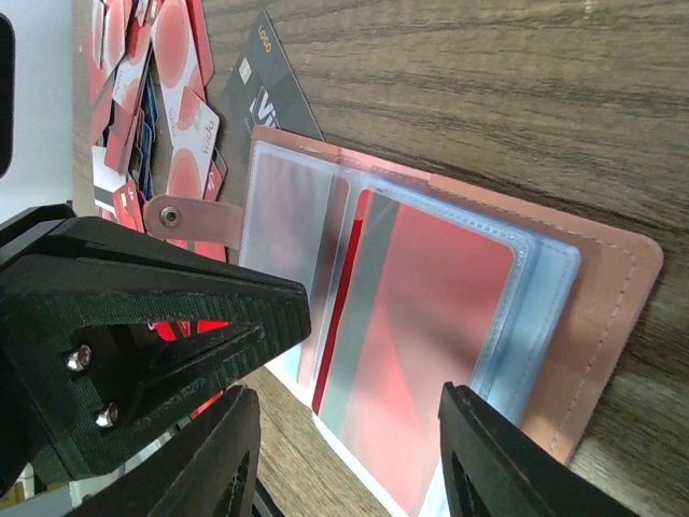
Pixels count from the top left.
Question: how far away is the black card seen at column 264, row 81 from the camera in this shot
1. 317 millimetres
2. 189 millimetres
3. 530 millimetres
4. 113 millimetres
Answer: 2

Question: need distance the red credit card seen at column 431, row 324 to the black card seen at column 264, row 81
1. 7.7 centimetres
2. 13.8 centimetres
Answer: 2

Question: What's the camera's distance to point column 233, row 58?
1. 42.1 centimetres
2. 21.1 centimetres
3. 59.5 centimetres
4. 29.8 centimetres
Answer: 2

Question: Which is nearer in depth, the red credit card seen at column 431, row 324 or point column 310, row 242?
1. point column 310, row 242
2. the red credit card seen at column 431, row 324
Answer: 2

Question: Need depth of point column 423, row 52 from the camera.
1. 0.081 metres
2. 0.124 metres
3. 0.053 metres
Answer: 2

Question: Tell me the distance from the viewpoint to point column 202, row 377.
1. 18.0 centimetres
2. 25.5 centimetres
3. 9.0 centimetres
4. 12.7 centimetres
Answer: 4

